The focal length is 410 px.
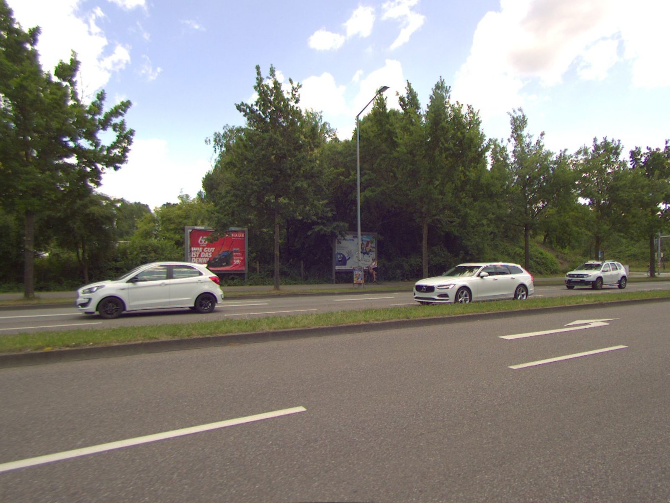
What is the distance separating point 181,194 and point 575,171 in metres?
29.3

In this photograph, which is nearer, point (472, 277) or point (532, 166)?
point (472, 277)

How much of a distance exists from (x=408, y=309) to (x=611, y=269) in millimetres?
21544

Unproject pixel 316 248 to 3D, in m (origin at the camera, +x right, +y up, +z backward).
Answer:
(-1.27, 0.21, -29.06)

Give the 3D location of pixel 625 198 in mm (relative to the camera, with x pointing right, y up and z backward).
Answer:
(22906, 4040, -32587)

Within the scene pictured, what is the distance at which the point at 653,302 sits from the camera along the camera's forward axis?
13.1 meters

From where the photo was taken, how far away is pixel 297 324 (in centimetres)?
742

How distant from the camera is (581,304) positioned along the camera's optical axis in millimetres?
12044

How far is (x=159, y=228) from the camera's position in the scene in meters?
32.0

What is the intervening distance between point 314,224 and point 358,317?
19420mm

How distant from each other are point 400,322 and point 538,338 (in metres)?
2.57

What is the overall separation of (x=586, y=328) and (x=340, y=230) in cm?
2107

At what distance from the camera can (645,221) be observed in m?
38.5

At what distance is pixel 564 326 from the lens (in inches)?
338

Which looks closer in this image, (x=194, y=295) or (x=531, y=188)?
(x=194, y=295)

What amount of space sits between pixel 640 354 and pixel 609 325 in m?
2.79

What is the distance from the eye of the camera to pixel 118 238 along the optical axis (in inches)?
989

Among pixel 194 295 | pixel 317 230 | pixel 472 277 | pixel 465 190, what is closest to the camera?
pixel 194 295

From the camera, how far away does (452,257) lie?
36296mm

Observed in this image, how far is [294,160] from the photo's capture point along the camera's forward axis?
19.4m

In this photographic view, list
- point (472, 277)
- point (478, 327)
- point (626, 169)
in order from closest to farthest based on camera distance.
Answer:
point (478, 327) < point (472, 277) < point (626, 169)

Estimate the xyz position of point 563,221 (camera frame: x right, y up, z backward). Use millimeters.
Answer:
(17590, 2234, -31730)
